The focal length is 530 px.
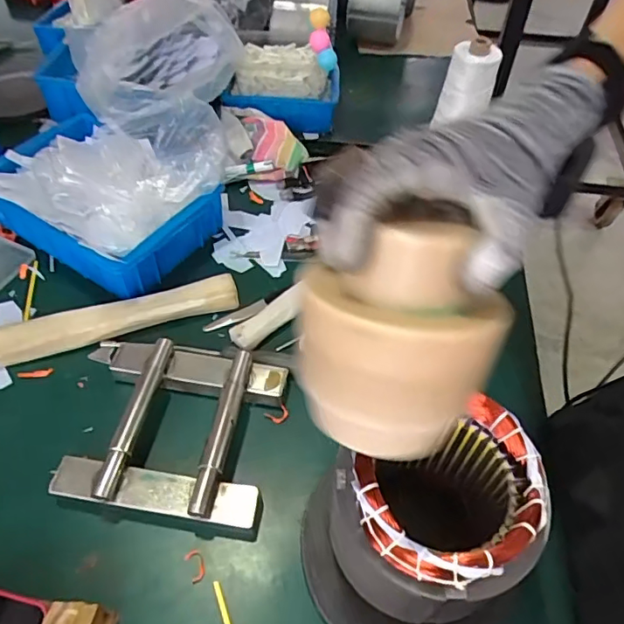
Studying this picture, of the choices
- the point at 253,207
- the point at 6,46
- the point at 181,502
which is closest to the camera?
the point at 181,502

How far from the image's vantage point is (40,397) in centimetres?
58.4

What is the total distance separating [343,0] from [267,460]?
0.86m

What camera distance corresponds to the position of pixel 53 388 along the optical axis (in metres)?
0.59

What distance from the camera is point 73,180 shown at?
57.9 cm

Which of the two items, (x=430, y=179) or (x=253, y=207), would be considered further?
(x=253, y=207)

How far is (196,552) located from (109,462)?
116 millimetres

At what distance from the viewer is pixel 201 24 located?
77.7 centimetres

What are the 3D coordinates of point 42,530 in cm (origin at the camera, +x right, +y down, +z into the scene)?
(-25.4, 20.6, 49.5)

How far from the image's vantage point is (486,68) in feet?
2.59

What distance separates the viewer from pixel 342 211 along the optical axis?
9.75 inches

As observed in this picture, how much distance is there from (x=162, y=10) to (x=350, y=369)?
66.5cm

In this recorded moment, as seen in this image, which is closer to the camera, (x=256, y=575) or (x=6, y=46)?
(x=256, y=575)

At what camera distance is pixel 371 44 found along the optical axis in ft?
3.58

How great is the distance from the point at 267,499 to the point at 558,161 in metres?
0.39

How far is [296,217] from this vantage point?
29.82 inches

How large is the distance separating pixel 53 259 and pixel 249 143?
32.9cm

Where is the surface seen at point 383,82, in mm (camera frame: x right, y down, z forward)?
(136, -439, 1006)

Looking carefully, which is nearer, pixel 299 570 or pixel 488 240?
pixel 488 240

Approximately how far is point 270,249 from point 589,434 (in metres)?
0.45

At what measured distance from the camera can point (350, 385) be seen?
263mm

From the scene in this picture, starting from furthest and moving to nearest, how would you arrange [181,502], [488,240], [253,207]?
1. [253,207]
2. [181,502]
3. [488,240]

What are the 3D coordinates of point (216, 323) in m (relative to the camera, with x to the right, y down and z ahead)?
(-0.118, 0.015, 0.647)
